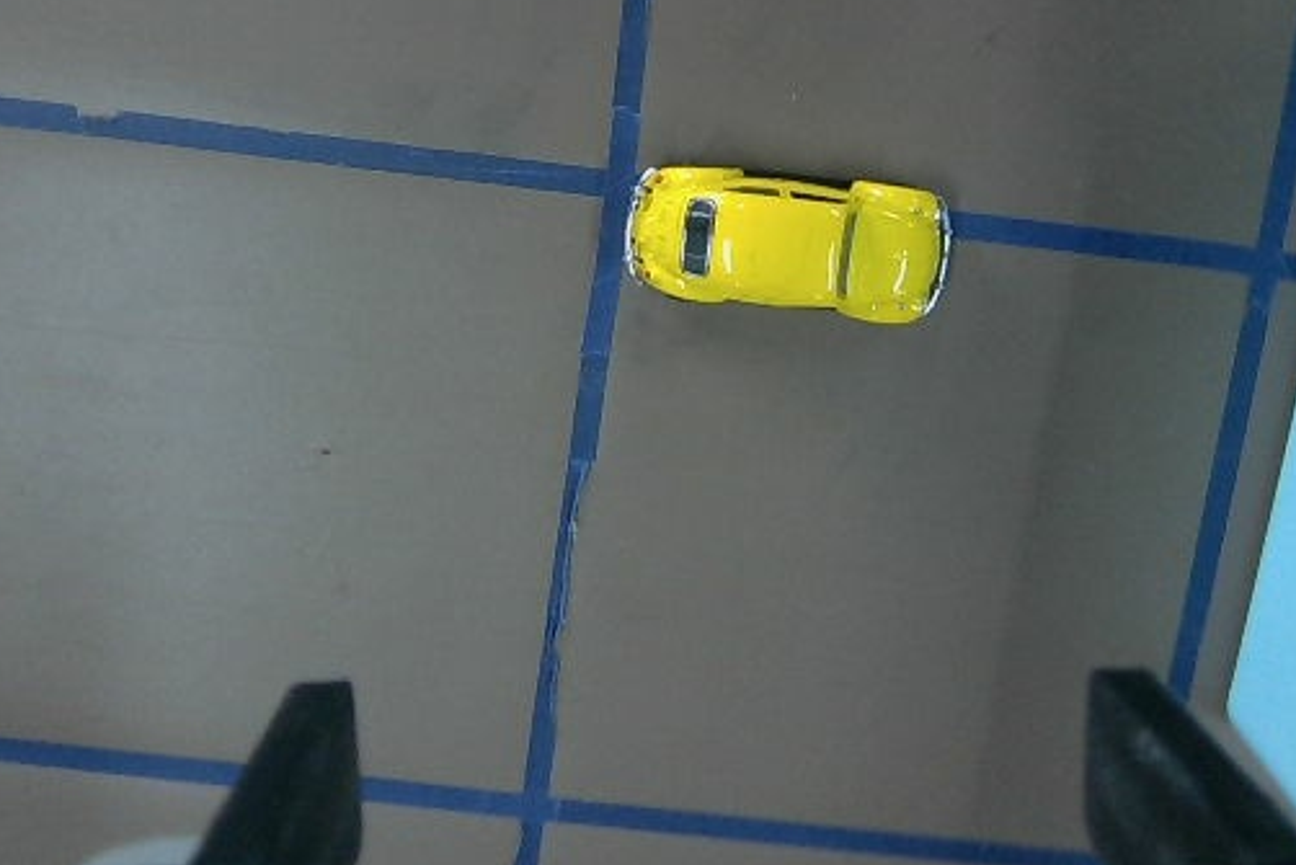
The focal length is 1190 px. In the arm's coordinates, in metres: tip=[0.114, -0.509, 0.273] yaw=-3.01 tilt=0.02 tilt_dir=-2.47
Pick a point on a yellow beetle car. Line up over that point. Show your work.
Yellow beetle car: pixel (713, 236)
Going straight down, the gripper lands at: (645, 367)
Offset right in the image: about 0.023 m
Offset up in the image: about 0.050 m
Image right, in the arm's axes = (cos(yaw), sin(yaw)) = (cos(-3.01), sin(-3.01)) = (-0.991, -0.131)
Image up, in the arm's axes = (-sin(yaw), cos(yaw)) = (0.131, -0.991)
Move = offset right * image right + offset up * image up = 0.023 * (-0.991, -0.131) + 0.050 * (0.131, -0.991) = (-0.016, -0.053) m
Target = tip + move = (0.114, -0.509) + (-0.016, -0.053) = (0.098, -0.562) m
Length of the move = sqrt((-0.016)^2 + (-0.053)^2) = 0.055 m
Lined up before the move (within 0.02 m)? 0.055 >= 0.02, so no
